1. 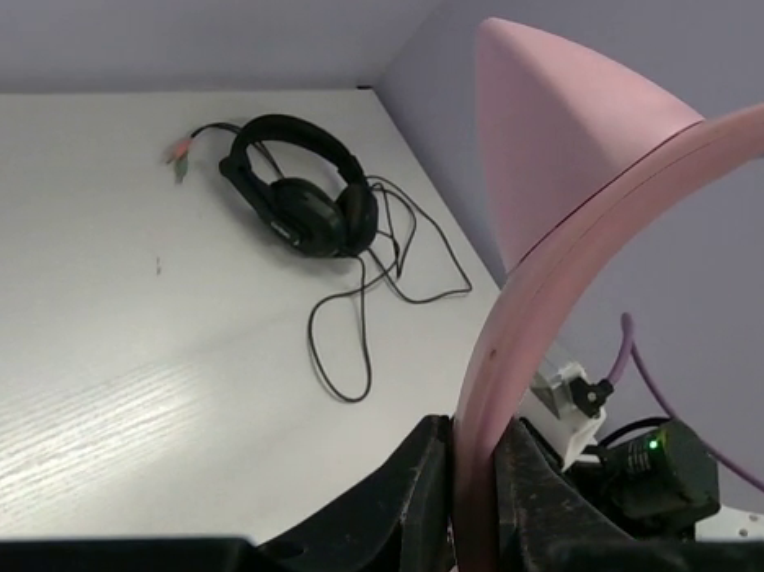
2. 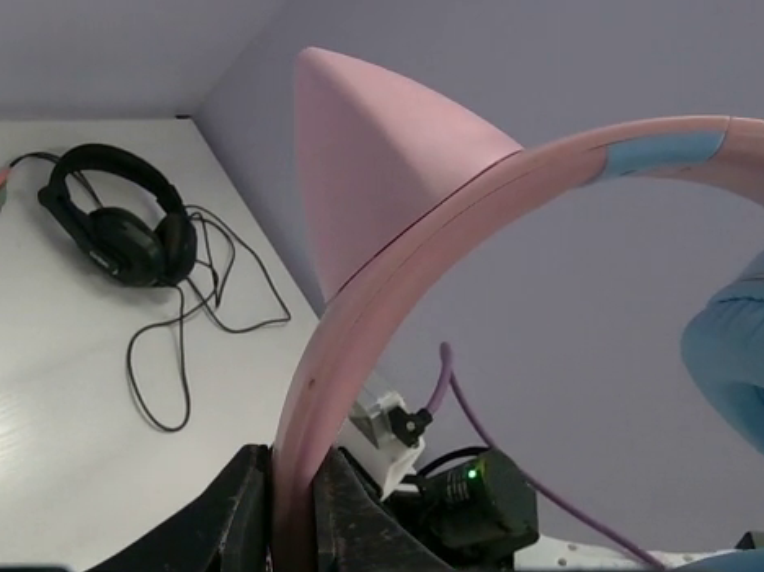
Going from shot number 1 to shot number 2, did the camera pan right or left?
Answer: right
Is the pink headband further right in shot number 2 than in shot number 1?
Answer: no
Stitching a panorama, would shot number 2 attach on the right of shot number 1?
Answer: yes
